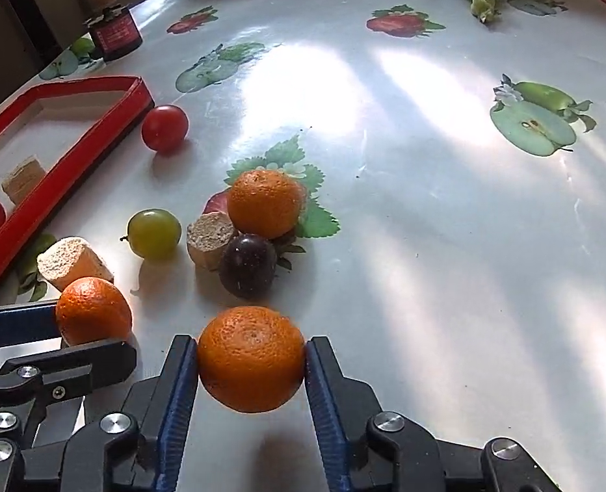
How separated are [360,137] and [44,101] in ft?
1.190

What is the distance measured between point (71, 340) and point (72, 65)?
44.5 centimetres

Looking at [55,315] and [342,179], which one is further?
[342,179]

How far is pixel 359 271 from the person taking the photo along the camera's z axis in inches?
6.99

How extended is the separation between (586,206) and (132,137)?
12.28 inches

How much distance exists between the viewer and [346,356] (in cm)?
15.4

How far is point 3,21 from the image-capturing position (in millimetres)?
1378

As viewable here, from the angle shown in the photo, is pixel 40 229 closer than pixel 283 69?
Yes

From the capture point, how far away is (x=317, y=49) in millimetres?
320

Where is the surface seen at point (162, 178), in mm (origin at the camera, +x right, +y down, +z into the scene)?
(-89, -44, 243)

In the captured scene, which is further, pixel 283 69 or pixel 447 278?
pixel 283 69

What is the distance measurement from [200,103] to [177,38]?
19.1 cm

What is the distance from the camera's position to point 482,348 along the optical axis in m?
0.146

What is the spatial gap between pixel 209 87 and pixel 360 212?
192mm

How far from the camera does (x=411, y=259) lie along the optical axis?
17.7cm

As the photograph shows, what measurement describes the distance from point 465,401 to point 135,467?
11.8 centimetres

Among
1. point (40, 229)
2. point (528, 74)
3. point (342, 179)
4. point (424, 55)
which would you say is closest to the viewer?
point (342, 179)

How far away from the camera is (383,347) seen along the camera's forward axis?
0.154m

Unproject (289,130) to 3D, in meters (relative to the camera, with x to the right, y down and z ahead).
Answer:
(-0.008, -0.073, 0.249)

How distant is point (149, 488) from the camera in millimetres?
60

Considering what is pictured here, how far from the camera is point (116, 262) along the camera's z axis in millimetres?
204

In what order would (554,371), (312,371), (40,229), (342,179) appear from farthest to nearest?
(40,229)
(342,179)
(554,371)
(312,371)

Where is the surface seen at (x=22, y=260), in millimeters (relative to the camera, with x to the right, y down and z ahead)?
(-186, 10, 220)
